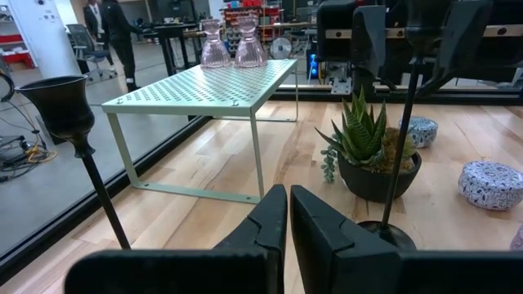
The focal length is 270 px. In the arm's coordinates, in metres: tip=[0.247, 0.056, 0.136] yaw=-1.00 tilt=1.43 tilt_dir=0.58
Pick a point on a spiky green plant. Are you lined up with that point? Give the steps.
Spiky green plant: at (369, 147)
Where the gripper would land if lowered straight down: below the picture
Gap right in the picture ≈ 0.113 m
Gap up in the picture ≈ 0.202 m
Picture right, in the arm's axes = (cos(yaw), sin(yaw)) = (cos(-1.00), sin(-1.00)) = (0.540, -0.841)
Picture up, in the arm's axes = (-sin(yaw), cos(yaw)) = (0.841, 0.540)
Move = gap right * picture right + gap up * picture up = 0.113 * (0.540, -0.841) + 0.202 * (0.841, 0.540) = (0.231, 0.014) m
Target = tip + move = (0.247, 0.056) + (0.231, 0.014) = (0.478, 0.070) m
Length of the move = sqrt(0.231^2 + 0.014^2) = 0.231 m
Lined up (within 0.02 m)? 0.231 >= 0.02, so no
